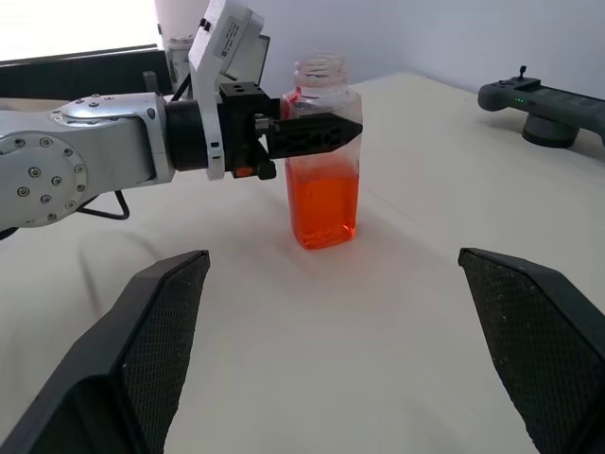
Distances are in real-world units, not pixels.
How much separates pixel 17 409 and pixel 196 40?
25.3cm

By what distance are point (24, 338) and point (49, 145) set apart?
5.97 inches

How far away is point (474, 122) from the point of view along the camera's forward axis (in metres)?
0.565

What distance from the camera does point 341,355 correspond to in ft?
0.812

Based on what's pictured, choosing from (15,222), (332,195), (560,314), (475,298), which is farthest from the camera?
(332,195)

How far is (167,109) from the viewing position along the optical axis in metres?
0.242

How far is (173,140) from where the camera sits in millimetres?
240

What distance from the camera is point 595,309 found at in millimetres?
67

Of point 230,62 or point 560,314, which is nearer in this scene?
point 560,314

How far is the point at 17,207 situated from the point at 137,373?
19.6 centimetres

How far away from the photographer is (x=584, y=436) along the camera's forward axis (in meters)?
0.062

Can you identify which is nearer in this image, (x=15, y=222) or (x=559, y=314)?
(x=559, y=314)

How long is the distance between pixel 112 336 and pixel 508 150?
21.07 inches

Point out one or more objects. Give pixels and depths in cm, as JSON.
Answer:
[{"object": "orange-red drink", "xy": [323, 201], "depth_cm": 31.2}]

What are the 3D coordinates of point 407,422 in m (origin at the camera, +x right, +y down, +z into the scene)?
(0.062, 0.111, 0.210)

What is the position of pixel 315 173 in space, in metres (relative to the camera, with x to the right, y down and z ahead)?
(0.013, -0.042, 0.290)

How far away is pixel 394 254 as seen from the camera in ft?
1.068

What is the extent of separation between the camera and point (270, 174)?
27.2 cm
